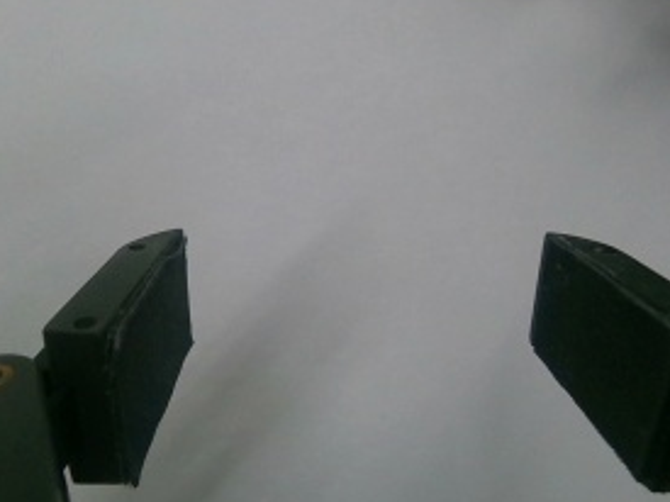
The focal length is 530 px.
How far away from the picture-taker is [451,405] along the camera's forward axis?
0.158 m

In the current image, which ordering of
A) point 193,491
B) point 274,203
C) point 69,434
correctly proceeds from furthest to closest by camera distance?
point 274,203 → point 193,491 → point 69,434

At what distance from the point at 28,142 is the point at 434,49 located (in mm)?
163

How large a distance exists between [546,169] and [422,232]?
66mm

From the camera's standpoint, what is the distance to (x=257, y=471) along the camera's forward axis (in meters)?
0.136

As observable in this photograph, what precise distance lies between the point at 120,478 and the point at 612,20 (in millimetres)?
301

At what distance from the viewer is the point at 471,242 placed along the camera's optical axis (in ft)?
0.616

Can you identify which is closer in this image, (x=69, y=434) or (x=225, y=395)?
(x=69, y=434)

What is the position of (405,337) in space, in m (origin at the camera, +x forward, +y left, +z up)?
(0.164, -0.022, -0.027)

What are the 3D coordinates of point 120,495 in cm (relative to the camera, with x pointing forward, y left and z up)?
(12.5, 5.2, -6.0)

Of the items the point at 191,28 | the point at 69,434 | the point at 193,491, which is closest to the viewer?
the point at 69,434

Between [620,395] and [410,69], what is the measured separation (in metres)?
0.170

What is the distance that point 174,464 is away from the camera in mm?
132

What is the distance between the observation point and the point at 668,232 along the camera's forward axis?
0.705 feet

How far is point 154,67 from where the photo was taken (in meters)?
0.186

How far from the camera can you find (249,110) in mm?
189

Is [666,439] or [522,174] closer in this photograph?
[666,439]

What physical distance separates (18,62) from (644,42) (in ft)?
0.921

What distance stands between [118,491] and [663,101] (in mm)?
274

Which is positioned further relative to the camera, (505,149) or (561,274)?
(505,149)

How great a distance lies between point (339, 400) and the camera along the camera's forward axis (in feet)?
0.493

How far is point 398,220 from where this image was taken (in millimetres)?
184

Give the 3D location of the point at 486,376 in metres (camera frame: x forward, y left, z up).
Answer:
(0.166, -0.047, -0.039)
